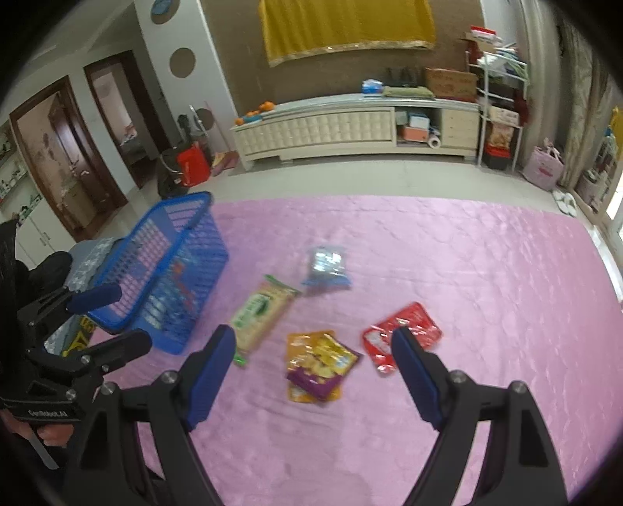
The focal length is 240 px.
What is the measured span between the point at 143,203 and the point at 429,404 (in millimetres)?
2703

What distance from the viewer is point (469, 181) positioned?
1121mm

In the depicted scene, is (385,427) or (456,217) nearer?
(385,427)

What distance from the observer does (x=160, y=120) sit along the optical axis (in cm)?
241.3

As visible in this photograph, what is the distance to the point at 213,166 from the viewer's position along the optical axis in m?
1.817

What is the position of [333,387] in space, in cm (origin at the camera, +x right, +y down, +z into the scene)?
(2.2, 13.4, 23.4)

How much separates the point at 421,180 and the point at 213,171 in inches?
64.56

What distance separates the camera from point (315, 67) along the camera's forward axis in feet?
4.212

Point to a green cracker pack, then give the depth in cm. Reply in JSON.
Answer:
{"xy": [261, 311], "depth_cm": 31.3}

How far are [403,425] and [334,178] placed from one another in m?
1.341

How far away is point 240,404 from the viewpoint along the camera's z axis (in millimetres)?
242

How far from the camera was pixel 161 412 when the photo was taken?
2.02 inches

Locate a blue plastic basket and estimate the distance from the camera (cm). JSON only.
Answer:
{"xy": [175, 202], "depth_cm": 37.5}

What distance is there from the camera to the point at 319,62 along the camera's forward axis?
1.247 m

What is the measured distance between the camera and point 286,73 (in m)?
1.352

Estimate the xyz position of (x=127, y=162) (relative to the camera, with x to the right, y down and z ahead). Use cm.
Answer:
(-232.9, -128.3, 210.7)

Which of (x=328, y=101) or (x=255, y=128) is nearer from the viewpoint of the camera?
(x=328, y=101)

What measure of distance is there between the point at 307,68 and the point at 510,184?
1605 millimetres

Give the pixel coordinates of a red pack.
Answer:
(412,325)

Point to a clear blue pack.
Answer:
(326,267)

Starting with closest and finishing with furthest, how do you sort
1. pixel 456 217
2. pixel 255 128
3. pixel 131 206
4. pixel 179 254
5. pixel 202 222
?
pixel 179 254 → pixel 202 222 → pixel 456 217 → pixel 255 128 → pixel 131 206
